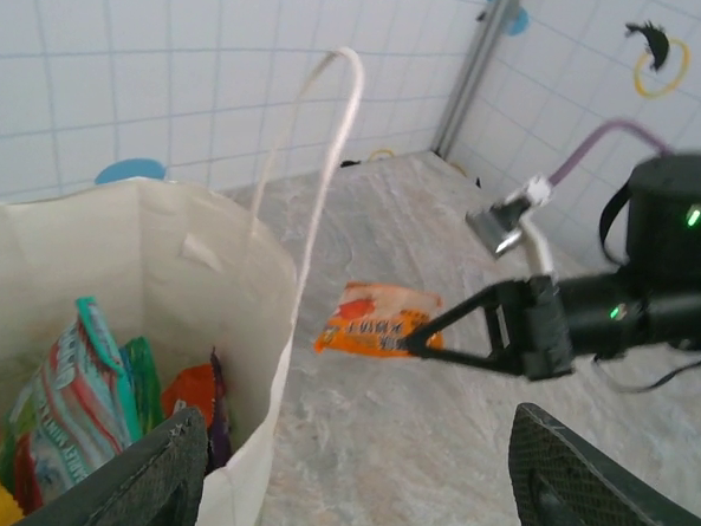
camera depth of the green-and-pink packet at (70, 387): 21.0 cm.
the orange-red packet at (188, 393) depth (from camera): 27.3 cm.
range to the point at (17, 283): 23.3 cm.
